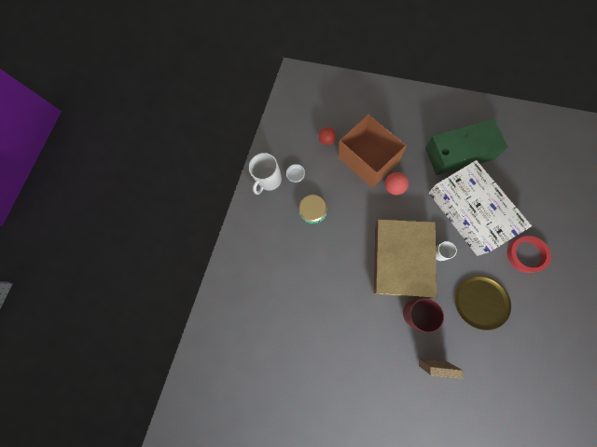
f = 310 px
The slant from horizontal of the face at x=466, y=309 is 1°.
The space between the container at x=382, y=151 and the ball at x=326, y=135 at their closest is 4.2 centimetres.
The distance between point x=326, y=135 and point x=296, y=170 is 14.4 centimetres.
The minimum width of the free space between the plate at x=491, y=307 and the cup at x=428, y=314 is 6.1 centimetres.
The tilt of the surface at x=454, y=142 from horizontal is 0°.
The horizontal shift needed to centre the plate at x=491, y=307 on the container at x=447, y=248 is 16.4 centimetres.
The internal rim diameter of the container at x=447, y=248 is 4.3 centimetres.
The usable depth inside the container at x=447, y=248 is 5.3 centimetres.
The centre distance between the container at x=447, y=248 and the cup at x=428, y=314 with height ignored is 18.5 centimetres.
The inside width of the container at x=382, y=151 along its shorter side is 11.1 centimetres.
